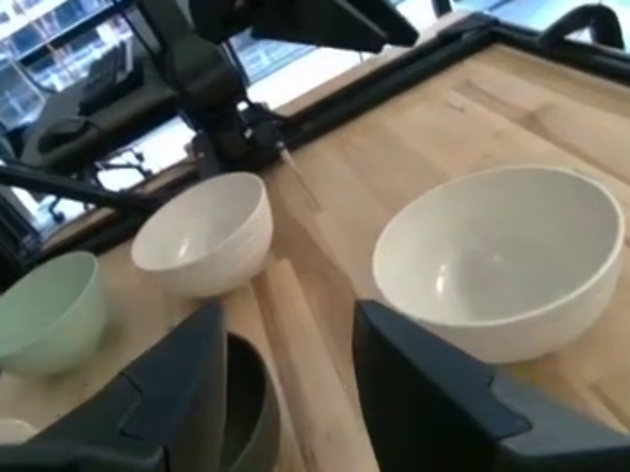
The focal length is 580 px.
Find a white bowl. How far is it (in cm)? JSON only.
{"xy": [497, 254], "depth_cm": 44.2}
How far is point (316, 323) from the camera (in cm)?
49.0
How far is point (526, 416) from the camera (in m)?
0.064
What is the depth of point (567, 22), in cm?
63.1
